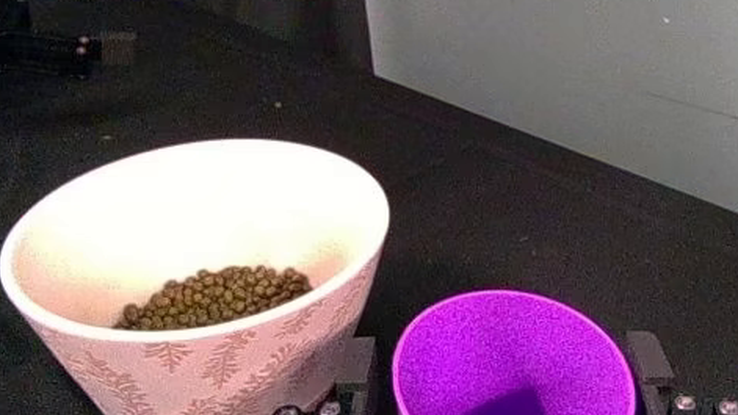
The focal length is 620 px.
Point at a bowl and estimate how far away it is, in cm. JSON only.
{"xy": [196, 290], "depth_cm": 27.6}
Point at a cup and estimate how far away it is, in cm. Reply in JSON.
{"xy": [514, 390], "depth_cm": 16.6}
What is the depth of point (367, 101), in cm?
53.6
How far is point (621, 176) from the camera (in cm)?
43.2
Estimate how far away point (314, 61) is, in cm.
62.4
